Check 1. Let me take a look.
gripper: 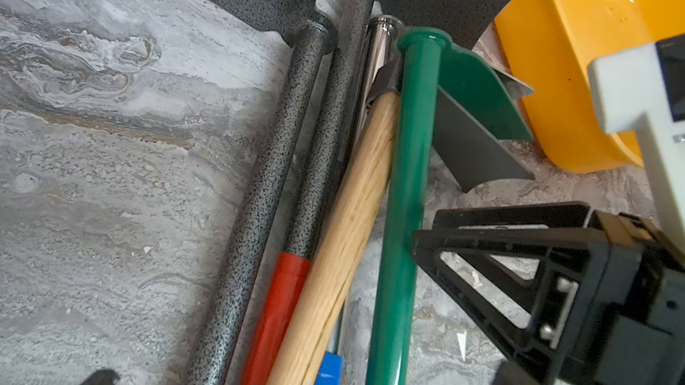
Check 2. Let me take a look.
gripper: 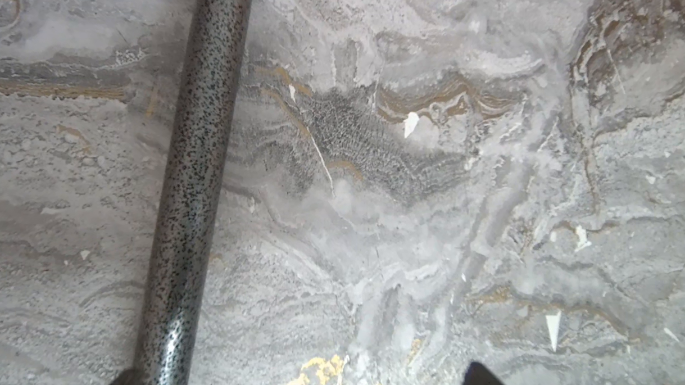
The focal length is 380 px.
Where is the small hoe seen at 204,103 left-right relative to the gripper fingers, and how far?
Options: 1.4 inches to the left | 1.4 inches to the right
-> 1.4 inches to the left
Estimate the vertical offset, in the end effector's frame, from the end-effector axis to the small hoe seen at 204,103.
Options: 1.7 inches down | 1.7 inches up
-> 1.7 inches up
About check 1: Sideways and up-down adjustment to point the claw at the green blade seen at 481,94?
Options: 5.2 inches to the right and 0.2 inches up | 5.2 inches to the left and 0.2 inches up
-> 5.2 inches to the right and 0.2 inches up
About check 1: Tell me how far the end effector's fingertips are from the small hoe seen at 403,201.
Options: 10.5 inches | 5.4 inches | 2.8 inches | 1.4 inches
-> 5.4 inches
